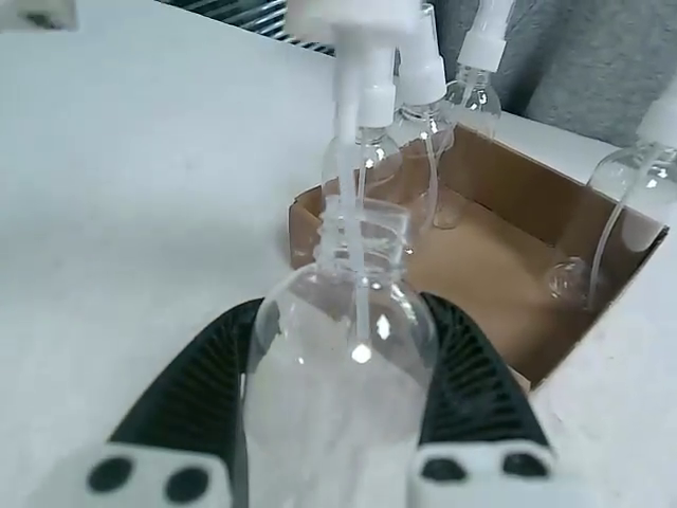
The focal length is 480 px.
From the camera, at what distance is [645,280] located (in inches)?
13.31

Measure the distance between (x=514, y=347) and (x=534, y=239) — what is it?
0.340 feet

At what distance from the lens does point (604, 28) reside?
1.331 ft

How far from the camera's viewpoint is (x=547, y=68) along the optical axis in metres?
0.453

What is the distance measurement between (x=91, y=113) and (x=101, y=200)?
0.474 ft

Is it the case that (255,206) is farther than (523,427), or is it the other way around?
(255,206)

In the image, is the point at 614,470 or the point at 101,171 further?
the point at 101,171

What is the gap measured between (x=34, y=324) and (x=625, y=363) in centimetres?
34.5

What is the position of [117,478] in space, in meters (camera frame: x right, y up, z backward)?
(-0.035, -0.034, -0.072)

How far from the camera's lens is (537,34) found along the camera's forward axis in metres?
0.442

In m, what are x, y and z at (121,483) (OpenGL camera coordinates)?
(-0.034, -0.034, -0.072)

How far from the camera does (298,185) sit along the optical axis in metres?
0.396

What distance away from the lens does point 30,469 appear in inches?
8.41

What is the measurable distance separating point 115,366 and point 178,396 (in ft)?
0.622

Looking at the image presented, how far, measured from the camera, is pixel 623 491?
0.747 feet

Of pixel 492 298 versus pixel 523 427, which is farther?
pixel 492 298

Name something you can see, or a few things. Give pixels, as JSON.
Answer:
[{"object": "cardboard box", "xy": [496, 245]}, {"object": "clear open bottle", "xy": [344, 370]}]

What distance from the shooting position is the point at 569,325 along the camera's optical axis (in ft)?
0.974
